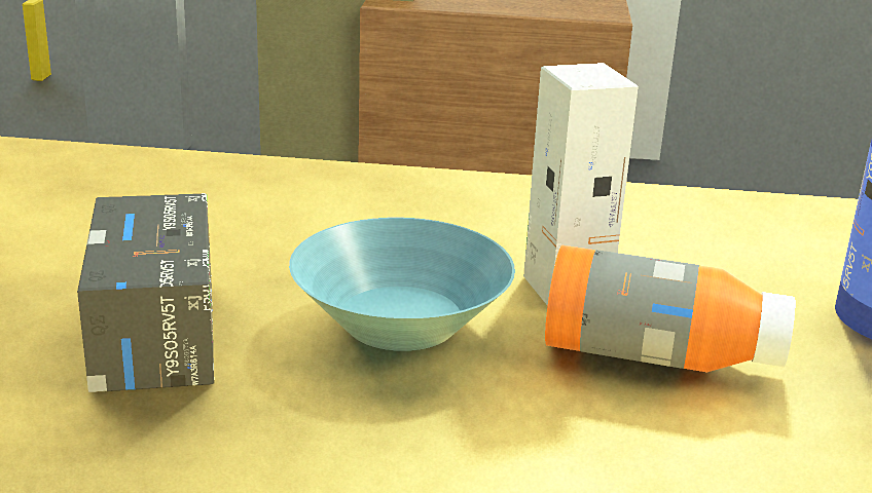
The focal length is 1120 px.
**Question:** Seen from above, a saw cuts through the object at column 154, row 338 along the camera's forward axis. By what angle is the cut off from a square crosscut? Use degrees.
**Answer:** 79 degrees

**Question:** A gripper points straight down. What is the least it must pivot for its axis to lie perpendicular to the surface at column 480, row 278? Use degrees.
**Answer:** 51 degrees

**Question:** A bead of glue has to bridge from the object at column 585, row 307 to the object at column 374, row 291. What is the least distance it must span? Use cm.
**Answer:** 1.8 cm

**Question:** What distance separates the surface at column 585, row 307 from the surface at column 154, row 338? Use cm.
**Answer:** 17.6 cm

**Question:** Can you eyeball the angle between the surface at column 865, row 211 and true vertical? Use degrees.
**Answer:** 0 degrees

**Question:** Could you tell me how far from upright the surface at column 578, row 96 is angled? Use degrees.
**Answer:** 0 degrees

